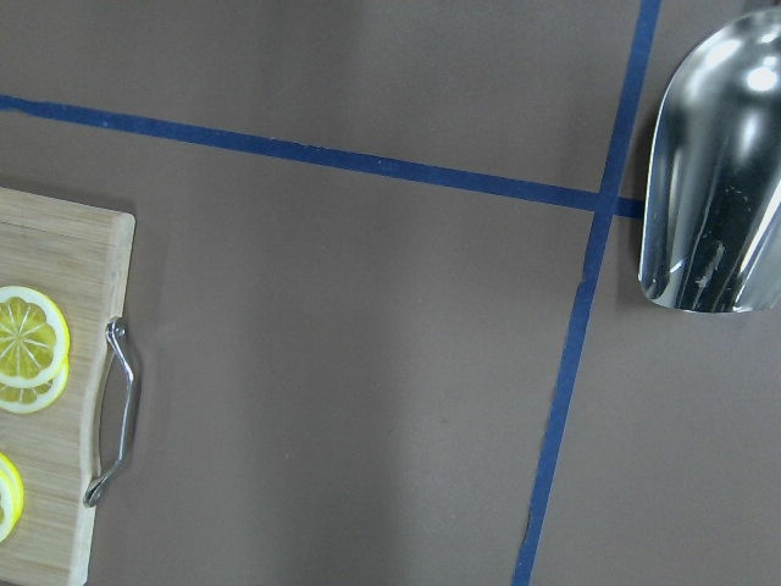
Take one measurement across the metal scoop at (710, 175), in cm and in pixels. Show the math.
Actual size ≈ 13.5 cm
Opposite edges: (710, 37), (710, 311)
Size in the image = 311 - 37 = 274 px
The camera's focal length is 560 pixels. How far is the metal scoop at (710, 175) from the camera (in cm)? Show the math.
Depth = focal length × actual size / size in the image = 560 × 13.5 / 274 = 27.6 cm
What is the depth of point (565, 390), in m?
0.32
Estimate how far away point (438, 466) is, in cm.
33.4
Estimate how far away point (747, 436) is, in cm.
31.6
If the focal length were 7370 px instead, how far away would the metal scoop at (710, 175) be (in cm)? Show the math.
Depth = focal length × actual size / size in the image = 7370 × 13.5 / 274 = 363.1 cm
